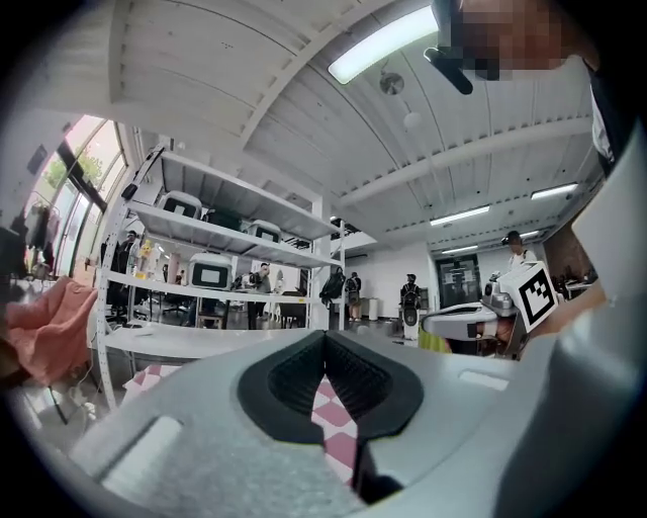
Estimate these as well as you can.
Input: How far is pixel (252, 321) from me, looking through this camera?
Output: 199.0 cm.
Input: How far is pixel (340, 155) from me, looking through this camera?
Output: 196.0 cm.
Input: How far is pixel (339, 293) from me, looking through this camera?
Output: 159.1 cm.
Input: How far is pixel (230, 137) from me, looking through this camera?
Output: 149.9 cm.
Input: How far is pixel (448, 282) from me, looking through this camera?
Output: 511.7 cm.
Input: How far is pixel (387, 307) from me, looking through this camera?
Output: 495.0 cm.
